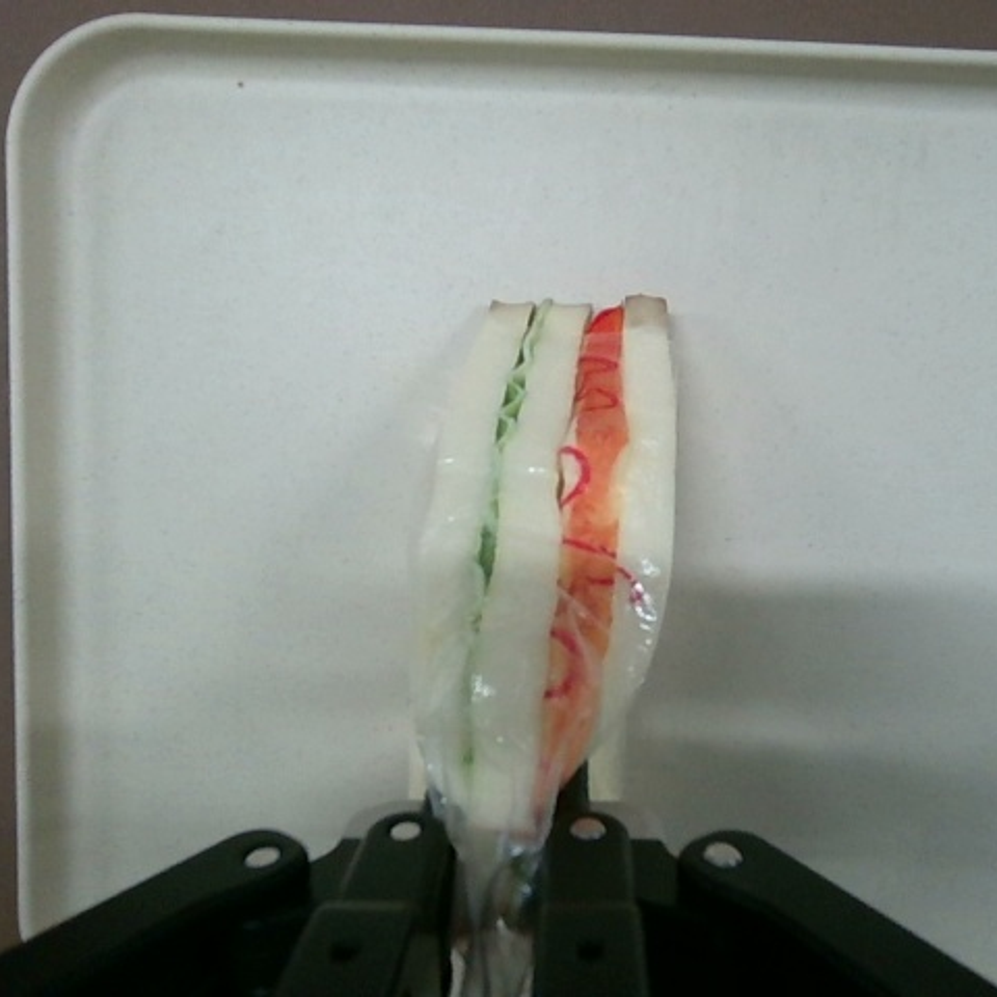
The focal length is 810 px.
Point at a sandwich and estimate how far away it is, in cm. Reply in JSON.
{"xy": [551, 561], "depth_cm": 14.7}
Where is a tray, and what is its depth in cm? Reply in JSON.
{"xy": [952, 372], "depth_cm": 21.3}
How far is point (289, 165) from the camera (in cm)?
21.0
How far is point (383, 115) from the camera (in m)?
0.209
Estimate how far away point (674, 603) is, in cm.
21.8
